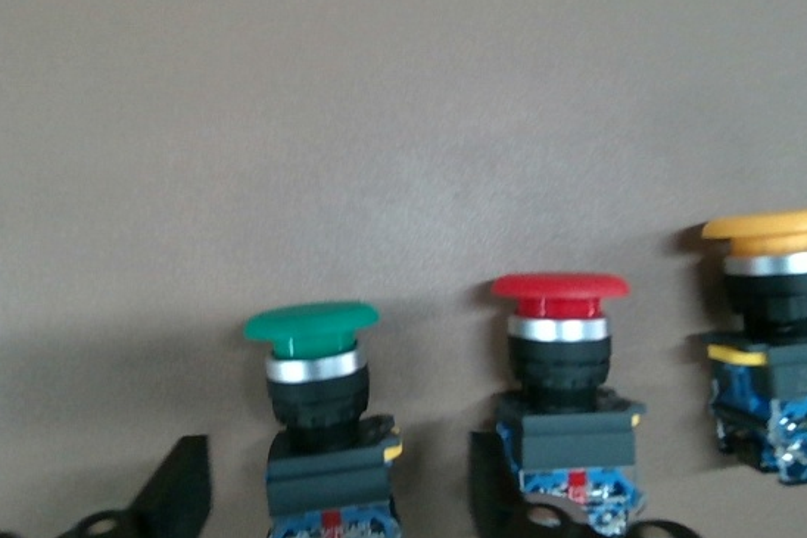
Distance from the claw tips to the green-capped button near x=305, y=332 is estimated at 4.0 cm.
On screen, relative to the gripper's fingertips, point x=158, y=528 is lower.
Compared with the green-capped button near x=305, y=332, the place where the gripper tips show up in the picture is lower.
